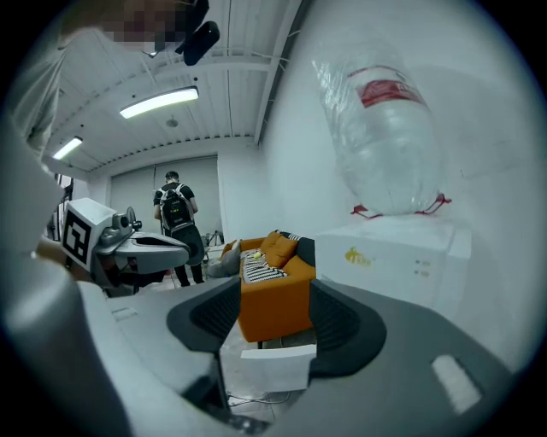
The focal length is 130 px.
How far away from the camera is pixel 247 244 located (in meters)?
2.10

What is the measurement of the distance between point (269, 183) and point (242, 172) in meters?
0.78

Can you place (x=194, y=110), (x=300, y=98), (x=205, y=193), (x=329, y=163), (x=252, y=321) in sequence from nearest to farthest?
(x=252, y=321)
(x=329, y=163)
(x=300, y=98)
(x=194, y=110)
(x=205, y=193)

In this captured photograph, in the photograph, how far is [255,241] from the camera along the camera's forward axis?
6.994 feet

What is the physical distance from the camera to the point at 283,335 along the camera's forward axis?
618 mm

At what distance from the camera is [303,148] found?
1.07 meters

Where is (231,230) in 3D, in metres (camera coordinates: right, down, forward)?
(-0.945, 0.285, 2.644)

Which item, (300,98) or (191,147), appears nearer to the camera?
(300,98)

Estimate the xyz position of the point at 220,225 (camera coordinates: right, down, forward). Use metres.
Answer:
(-1.289, 0.212, 2.849)

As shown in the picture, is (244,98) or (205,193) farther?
(205,193)

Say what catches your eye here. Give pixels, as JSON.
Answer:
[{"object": "backpack", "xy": [174, 218]}]

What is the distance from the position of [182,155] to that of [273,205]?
2461 millimetres

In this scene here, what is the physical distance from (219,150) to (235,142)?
1.371 ft

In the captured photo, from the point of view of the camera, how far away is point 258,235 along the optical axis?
272.2 cm

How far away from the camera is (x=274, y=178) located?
2082 millimetres

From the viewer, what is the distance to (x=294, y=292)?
0.63 meters

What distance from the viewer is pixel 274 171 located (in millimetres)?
2037

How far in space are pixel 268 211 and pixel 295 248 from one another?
64.87 inches
